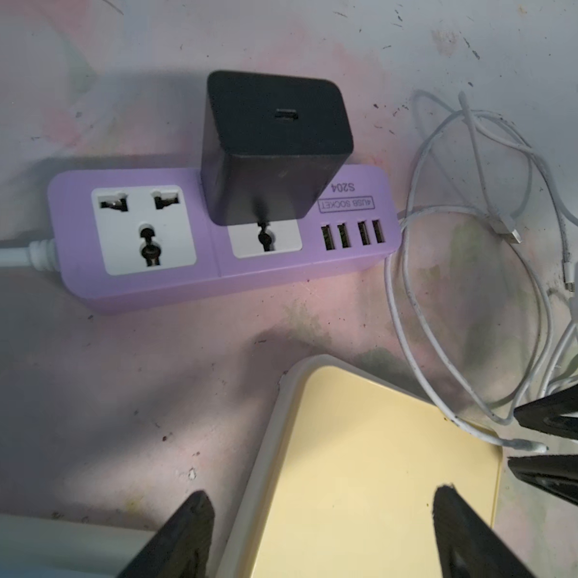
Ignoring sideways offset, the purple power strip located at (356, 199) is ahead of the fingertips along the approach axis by 11.5 centimeters.
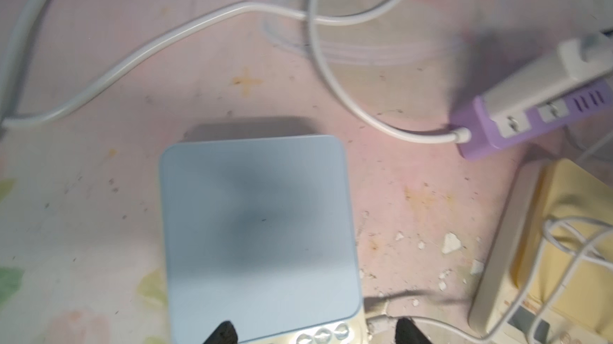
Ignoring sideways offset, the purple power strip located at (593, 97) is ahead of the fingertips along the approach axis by 18.7 centimeters.
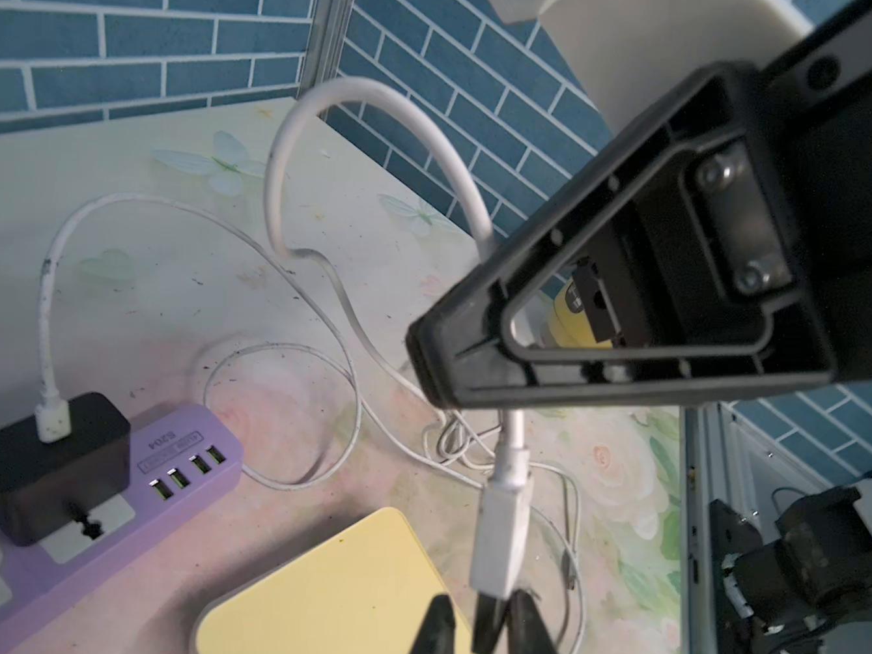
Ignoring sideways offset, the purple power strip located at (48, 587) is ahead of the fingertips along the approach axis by 6.6 centimeters.
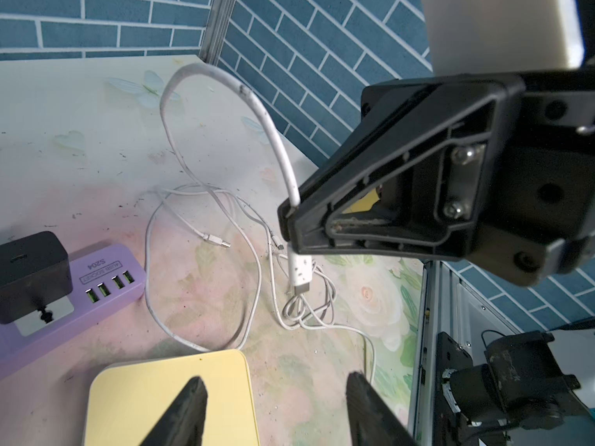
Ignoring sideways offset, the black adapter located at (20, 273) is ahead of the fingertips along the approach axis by 7.6 centimeters.
